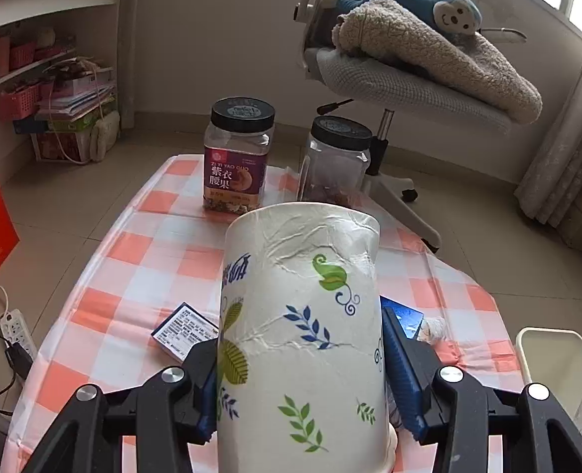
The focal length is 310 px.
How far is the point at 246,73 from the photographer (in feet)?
3.779

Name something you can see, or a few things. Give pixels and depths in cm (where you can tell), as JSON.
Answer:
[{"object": "small printed box", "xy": [185, 332], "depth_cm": 30.2}, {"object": "grey office chair", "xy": [399, 75], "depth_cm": 48.1}, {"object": "clear jar", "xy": [338, 165]}, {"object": "blue plush monkey", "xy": [424, 5], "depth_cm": 47.5}, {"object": "purple-labelled jar", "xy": [235, 157], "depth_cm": 42.4}, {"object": "crumpled paper cup", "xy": [302, 359], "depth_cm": 7.7}]

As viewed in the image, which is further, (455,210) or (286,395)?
(455,210)

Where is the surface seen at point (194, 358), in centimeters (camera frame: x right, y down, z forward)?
(-3.1, 3.8, 8.9)

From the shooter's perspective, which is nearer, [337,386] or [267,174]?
[337,386]

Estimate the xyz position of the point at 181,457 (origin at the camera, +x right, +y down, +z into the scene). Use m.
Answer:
(-0.025, 0.047, 0.050)

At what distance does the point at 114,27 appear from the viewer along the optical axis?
886 mm

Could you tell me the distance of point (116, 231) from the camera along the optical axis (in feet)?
1.385

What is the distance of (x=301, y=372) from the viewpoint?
0.246ft

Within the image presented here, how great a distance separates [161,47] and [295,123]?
2.319ft

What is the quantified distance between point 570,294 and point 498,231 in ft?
1.500

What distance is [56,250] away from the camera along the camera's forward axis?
2.274 ft

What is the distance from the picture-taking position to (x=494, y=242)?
104.8cm

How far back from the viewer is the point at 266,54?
3.599ft

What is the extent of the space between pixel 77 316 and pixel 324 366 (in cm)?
35.9

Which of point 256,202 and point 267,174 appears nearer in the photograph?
point 256,202

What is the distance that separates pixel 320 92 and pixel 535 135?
1.164 metres

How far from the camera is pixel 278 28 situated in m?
1.023
